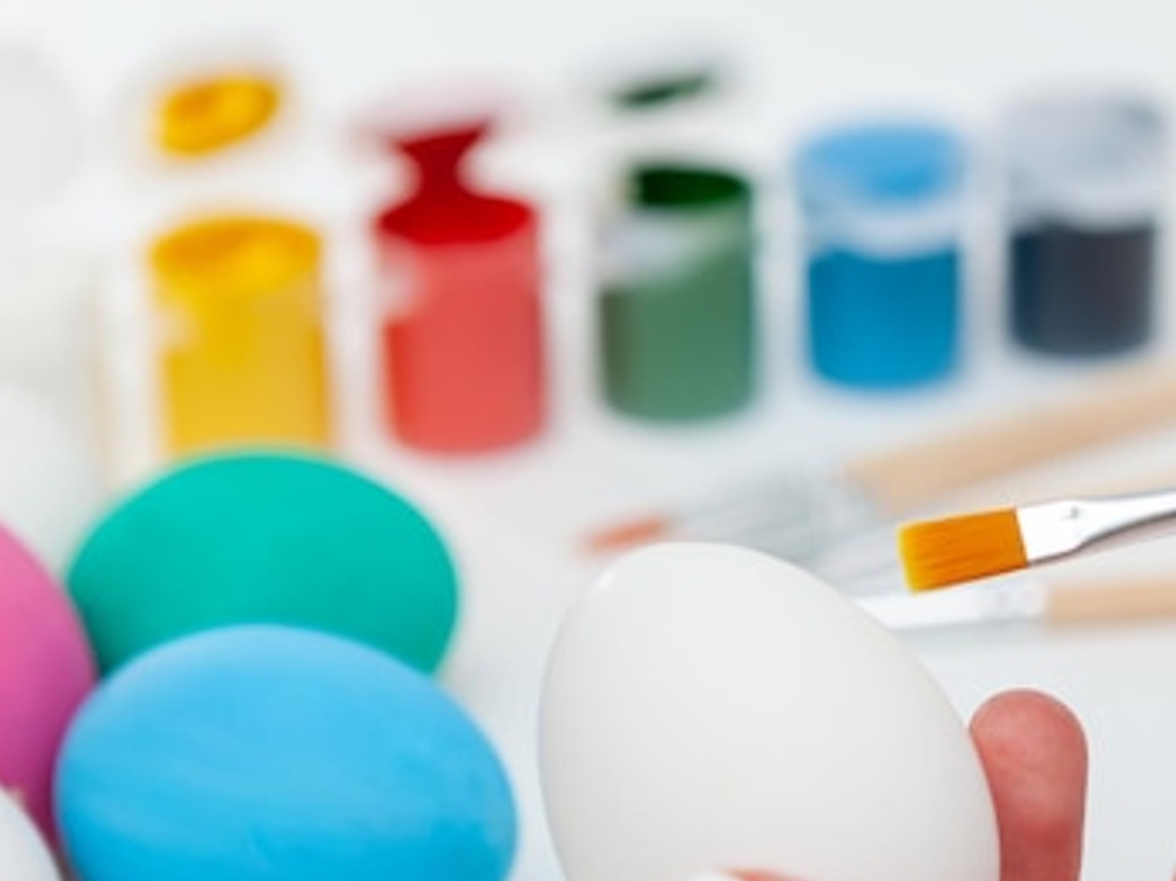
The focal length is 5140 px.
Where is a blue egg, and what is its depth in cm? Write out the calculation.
Pixel: (282, 811)
Edge pixels: (59, 767), (513, 852)
Size in pixels = √((513 − 59)² + (852 − 767)²) = 462 px
True size ≈ 5.4 cm
Distance from the camera = focal length × true size / size in pixels = 5140 × 5.4 / 462 = 60.1 cm
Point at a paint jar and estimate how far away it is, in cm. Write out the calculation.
Pixel: (459, 299)
Edge pixels: (442, 113), (472, 448)
Size in pixels = √((472 − 442)² + (448 − 113)²) = 336 px
True size ≈ 4.8 cm
Distance from the camera = focal length × true size / size in pixels = 5140 × 4.8 / 336 = 73.4 cm
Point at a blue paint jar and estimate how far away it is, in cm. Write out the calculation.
Pixel: (882, 252)
Edge pixels: (882, 123), (882, 387)
Size in pixels = 387 − 123 = 264 px
True size ≈ 3.9 cm
Distance from the camera = focal length × true size / size in pixels = 5140 × 3.9 / 264 = 75.9 cm
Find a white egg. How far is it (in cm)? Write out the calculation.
Pixel: (754, 753)
Edge pixels: (547, 665), (994, 858)
Size in pixels = √((994 − 547)² + (858 − 665)²) = 487 px
True size ≈ 5.1 cm
Distance from the camera = focal length × true size / size in pixels = 5140 × 5.1 / 487 = 53.8 cm
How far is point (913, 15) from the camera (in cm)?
87.0
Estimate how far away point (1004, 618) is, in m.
0.68
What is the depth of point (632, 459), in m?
0.74
